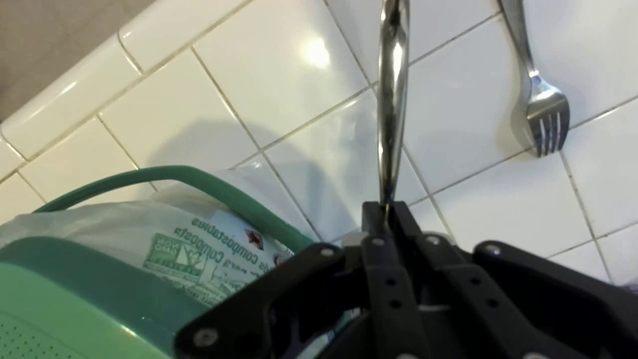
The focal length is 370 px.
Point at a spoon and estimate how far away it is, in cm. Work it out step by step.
Position in the image: (393, 100)
Edges: (377, 101), (405, 103)
Apparent size = sqrt((405 - 377)^2 + (103 - 101)^2) = 28 px
Real size ≈ 1.2 cm
Distance = focal length * real size / apparent size = 370 * 1.2 / 28 = 15.9 cm
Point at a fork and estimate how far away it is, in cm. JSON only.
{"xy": [546, 106], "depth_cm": 28.7}
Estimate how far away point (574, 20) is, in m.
0.273
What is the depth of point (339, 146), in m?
0.326
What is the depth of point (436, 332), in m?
0.088
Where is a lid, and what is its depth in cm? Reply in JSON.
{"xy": [35, 309], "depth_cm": 13.1}
